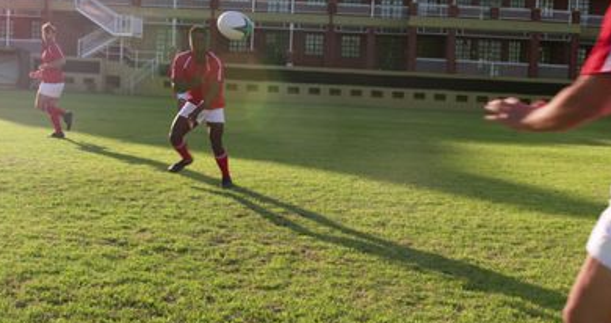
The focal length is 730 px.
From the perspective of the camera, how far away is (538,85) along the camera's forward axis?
3482 centimetres

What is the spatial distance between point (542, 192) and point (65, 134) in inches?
353

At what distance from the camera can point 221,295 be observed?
464 centimetres

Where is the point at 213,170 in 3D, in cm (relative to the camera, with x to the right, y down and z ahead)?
(-125, 12, 1006)

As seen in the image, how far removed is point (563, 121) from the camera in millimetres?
2464

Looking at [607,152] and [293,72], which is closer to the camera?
[607,152]

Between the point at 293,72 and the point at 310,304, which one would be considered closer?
the point at 310,304

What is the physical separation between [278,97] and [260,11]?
9185 millimetres

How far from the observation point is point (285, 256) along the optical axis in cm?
568

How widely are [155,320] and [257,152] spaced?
8399mm

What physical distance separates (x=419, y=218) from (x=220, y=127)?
10.0 feet

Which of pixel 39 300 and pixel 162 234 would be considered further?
pixel 162 234

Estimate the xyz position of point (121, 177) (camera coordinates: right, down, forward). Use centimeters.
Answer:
(-223, 20, 894)

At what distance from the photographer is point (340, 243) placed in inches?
242

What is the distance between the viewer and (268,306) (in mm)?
4488

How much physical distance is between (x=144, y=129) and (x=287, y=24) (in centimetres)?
2808

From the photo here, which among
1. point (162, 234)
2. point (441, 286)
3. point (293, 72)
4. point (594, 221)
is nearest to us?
point (441, 286)

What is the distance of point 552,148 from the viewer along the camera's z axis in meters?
15.6

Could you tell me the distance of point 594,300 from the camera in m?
2.56

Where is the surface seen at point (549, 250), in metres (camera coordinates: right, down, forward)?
(2.10, 0.76, 6.18)

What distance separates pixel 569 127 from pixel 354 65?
1646 inches

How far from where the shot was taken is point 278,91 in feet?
115

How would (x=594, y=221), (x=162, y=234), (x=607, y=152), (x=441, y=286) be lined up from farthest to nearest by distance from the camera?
1. (x=607, y=152)
2. (x=594, y=221)
3. (x=162, y=234)
4. (x=441, y=286)
